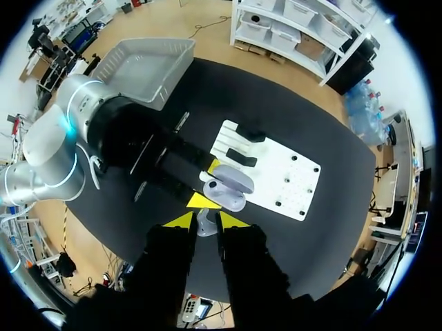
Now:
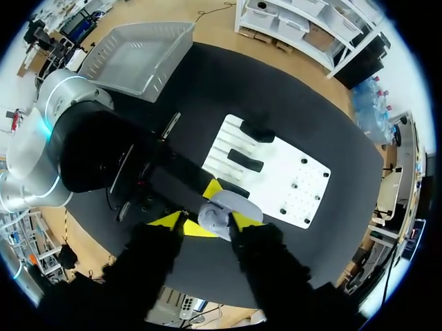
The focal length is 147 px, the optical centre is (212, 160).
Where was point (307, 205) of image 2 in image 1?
[301, 198]
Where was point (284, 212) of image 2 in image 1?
[279, 204]
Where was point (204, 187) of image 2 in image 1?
[208, 165]
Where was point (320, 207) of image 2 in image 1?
[313, 199]
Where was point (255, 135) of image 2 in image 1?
[249, 136]
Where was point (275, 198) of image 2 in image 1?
[270, 192]
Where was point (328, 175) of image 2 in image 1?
[318, 170]
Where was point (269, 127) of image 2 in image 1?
[262, 130]
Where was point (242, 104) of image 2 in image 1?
[238, 110]
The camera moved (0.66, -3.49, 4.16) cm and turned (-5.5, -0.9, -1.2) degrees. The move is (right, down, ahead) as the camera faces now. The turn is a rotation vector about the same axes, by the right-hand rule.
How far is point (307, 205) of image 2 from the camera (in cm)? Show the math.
Match in image 1: (301, 198)
Lens distortion: too large to triangulate
Estimated depth ≈ 27.8 cm
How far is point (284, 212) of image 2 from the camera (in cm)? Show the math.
Match in image 1: (279, 204)
Lens distortion: too large to triangulate
Estimated depth ≈ 27.2 cm
